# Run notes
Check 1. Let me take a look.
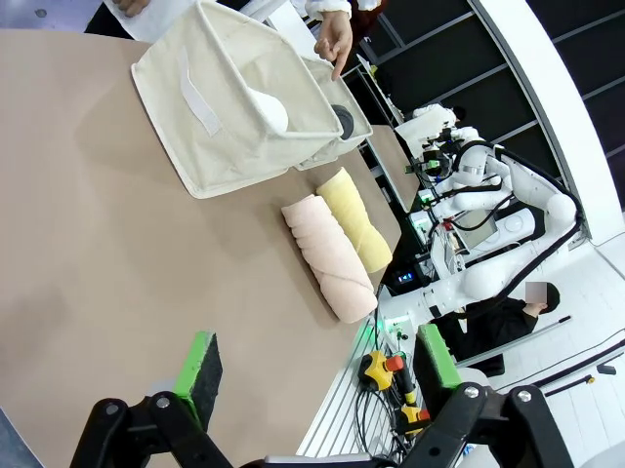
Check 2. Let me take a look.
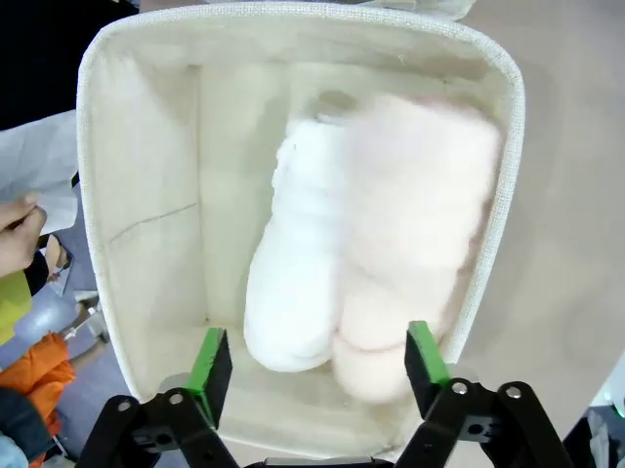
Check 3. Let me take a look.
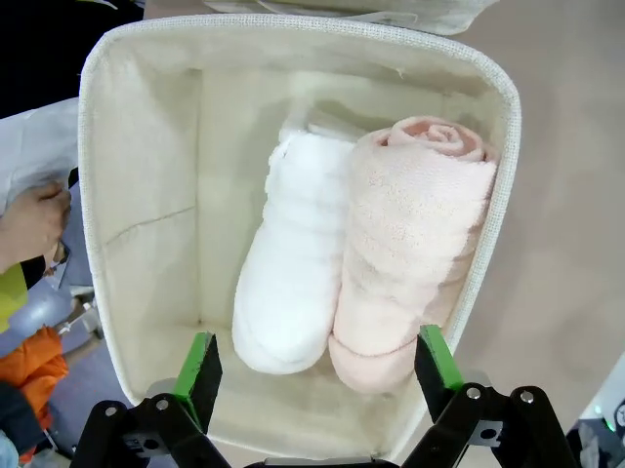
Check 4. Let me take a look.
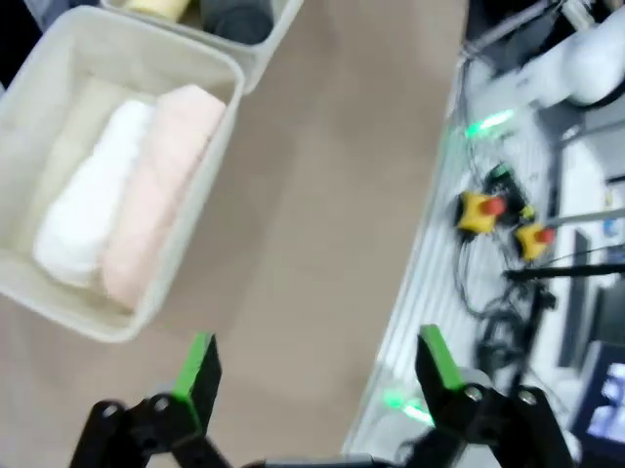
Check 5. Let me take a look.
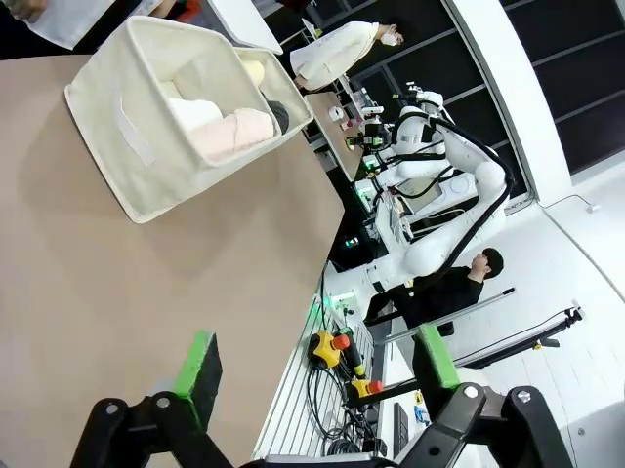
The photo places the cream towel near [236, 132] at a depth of 49 centimeters.
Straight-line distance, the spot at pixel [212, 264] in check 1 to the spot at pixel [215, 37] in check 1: 26 centimeters.
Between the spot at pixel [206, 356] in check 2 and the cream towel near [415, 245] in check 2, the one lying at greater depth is the cream towel near [415, 245] in check 2.
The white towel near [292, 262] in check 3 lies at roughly 23 centimeters from the camera.
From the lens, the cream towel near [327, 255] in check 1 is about 54 centimeters away.
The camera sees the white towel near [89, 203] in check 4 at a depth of 31 centimeters.
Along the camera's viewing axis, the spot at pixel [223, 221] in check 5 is 57 centimeters out.
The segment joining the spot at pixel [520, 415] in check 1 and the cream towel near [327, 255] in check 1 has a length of 47 centimeters.
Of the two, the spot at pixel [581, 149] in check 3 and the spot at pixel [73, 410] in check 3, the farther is the spot at pixel [73, 410] in check 3.
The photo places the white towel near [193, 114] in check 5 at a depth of 47 centimeters.
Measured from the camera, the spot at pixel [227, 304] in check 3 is 35 centimeters away.
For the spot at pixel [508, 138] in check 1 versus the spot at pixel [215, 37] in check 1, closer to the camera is the spot at pixel [215, 37] in check 1.
